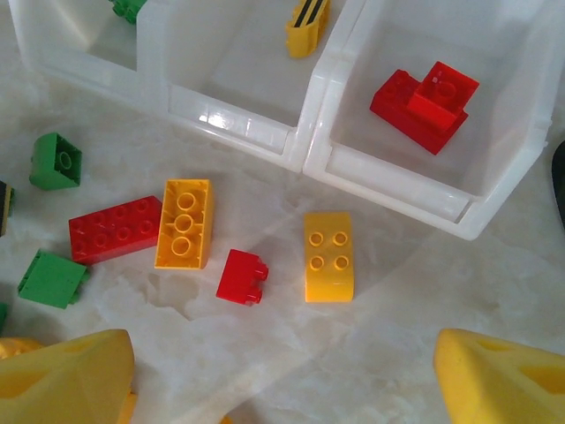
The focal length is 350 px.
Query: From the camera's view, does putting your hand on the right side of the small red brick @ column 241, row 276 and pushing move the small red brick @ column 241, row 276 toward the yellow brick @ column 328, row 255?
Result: No.
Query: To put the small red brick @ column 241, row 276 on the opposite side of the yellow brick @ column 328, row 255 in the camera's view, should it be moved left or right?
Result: Right.
